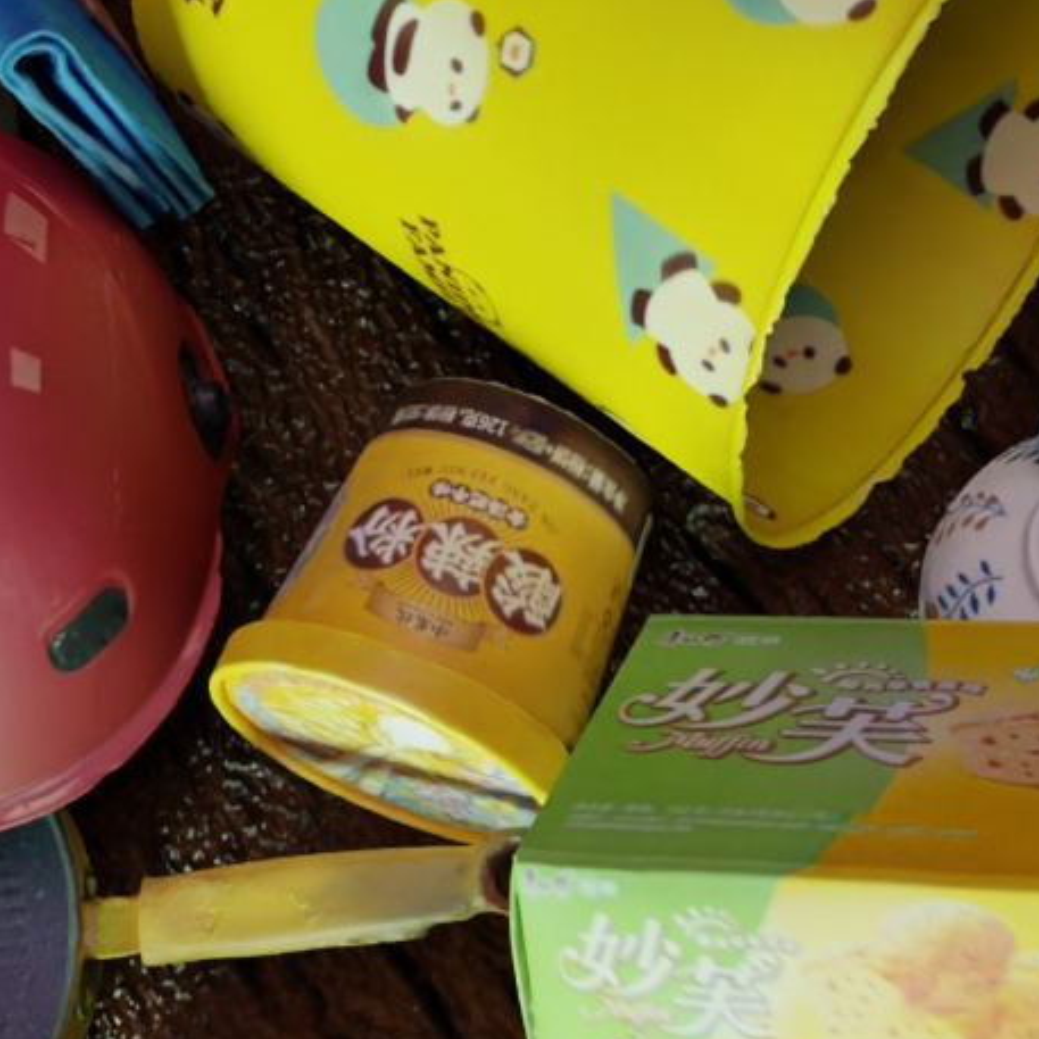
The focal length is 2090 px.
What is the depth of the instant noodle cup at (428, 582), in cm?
65.5
